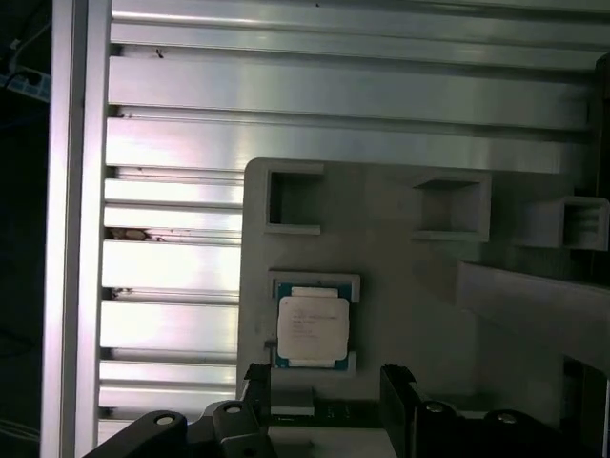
[INFO] distance from camera to point (x=239, y=171): 9.7 inches
[INFO] point (x=592, y=387) ↔ point (x=411, y=34) distance: 10.2 inches
[INFO] point (x=476, y=299) camera depth: 8.9 inches
[INFO] sensor-to-point (x=592, y=387) distance: 9.5 inches
